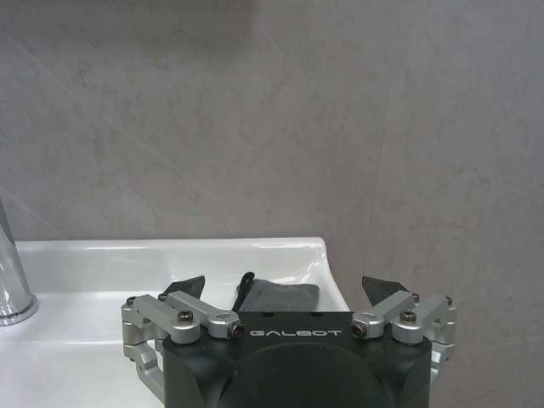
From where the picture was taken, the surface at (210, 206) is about 46.8cm away.
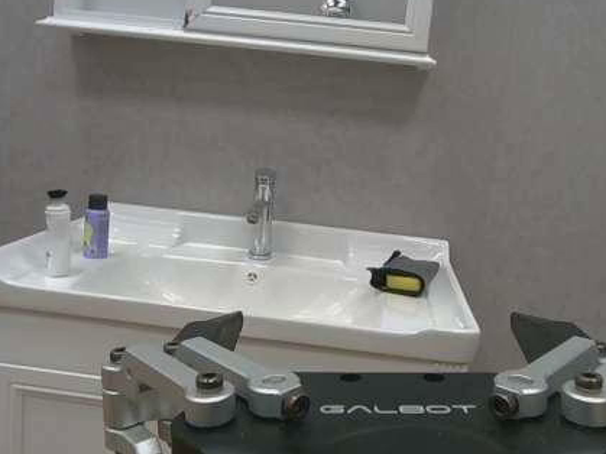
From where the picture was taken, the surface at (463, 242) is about 125.9cm away.
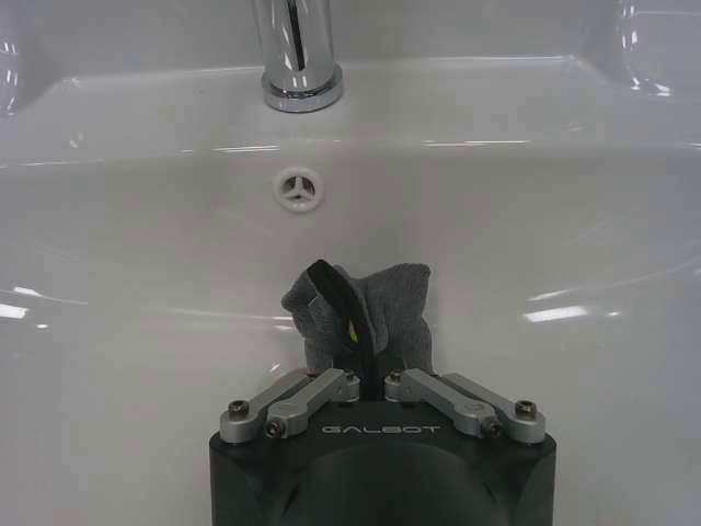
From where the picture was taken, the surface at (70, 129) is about 26.4cm away.
